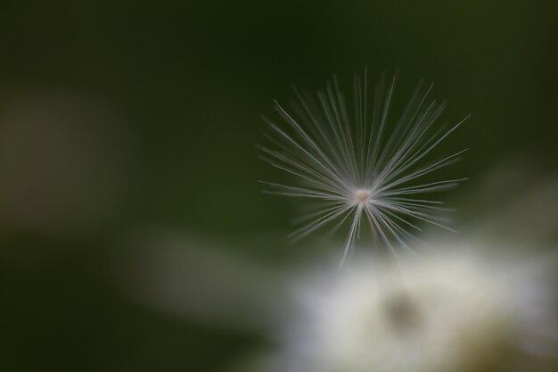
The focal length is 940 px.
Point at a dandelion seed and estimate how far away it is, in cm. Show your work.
Pixel: (362, 161)
Opposite edges: (264, 119), (447, 189)
Apparent size = √((447 - 264)² + (189 - 119)²) = 196 px
True size ≈ 1.2 cm
Distance from the camera = focal length · true size / apparent size = 940 · 1.2 / 196 = 5.8 cm
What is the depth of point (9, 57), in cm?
7.2
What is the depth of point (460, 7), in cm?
6.8
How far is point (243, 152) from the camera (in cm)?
7.0
